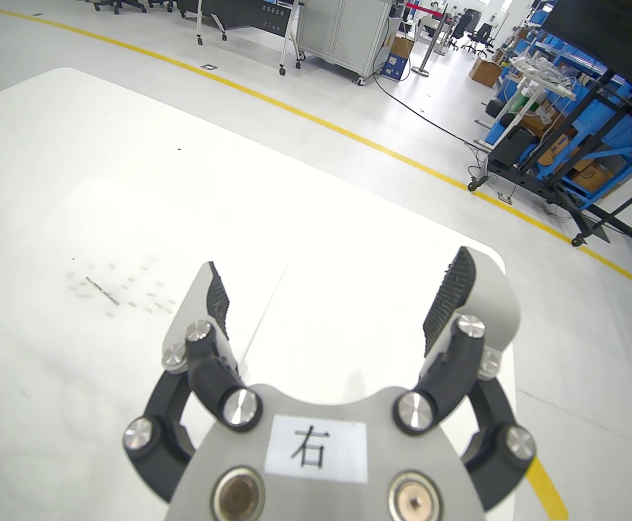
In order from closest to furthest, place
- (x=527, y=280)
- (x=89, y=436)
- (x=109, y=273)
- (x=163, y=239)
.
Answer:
(x=89, y=436) → (x=109, y=273) → (x=163, y=239) → (x=527, y=280)

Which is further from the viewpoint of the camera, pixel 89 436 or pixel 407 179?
pixel 407 179

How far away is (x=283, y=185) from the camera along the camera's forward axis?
0.38m

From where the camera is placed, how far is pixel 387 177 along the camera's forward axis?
1.75 m

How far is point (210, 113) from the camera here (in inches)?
68.86

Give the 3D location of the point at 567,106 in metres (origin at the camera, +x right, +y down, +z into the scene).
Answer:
(2.336, -1.345, 2.037)

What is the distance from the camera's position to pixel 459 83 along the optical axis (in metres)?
3.88

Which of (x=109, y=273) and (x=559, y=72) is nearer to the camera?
(x=109, y=273)

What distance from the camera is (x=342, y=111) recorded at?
2.24m

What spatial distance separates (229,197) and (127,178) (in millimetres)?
146

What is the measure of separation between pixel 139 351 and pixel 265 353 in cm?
11.8

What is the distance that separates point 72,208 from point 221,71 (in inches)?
102.10

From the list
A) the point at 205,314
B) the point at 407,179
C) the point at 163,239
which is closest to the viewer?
the point at 205,314

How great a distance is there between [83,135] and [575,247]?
2670mm

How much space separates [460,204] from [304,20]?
2.68m

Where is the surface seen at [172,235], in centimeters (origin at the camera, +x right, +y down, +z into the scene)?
(-17.9, -1.7, 28.4)

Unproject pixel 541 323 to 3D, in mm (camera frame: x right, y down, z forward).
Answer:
(1177, 396, 1196)

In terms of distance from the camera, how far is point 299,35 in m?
2.65

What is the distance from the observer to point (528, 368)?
103.1 centimetres

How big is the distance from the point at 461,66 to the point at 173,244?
645.5 centimetres

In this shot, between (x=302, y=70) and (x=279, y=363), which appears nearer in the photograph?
(x=279, y=363)

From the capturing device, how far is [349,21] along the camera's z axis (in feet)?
8.06

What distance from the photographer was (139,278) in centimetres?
24.7
